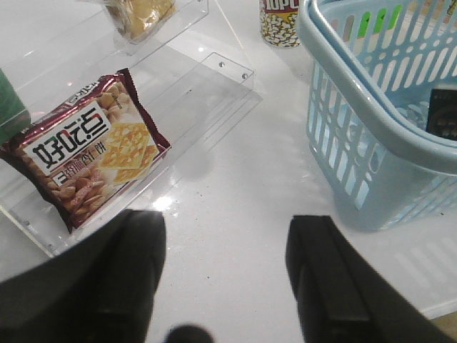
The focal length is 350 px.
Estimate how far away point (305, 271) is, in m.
0.09
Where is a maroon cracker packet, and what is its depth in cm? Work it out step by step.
Position in the image: (98, 143)
Endpoints: (37, 188), (145, 109)
Apparent size = sqrt((145 - 37)^2 + (188 - 109)^2) = 134 px
Physical size ≈ 13.7 cm
Distance from the camera = focal length * physical size / apparent size = 350 * 13.7 / 134 = 35.8 cm
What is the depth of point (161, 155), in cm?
42.8
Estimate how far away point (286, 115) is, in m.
0.50
